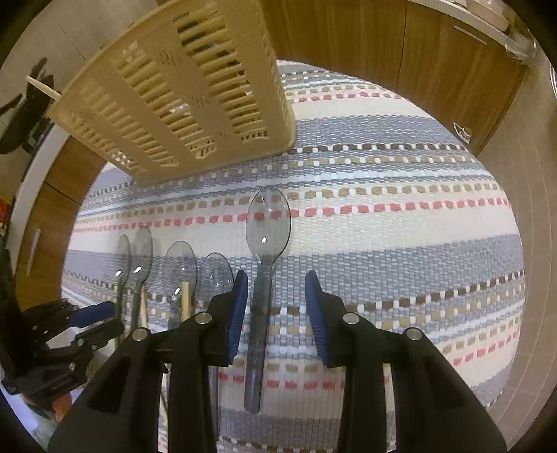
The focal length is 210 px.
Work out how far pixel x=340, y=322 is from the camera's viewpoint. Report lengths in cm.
7.8 cm
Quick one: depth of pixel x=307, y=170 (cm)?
16.9 cm
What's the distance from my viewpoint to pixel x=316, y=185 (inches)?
6.4 in
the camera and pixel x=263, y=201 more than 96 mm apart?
yes
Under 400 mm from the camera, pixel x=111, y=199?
yes
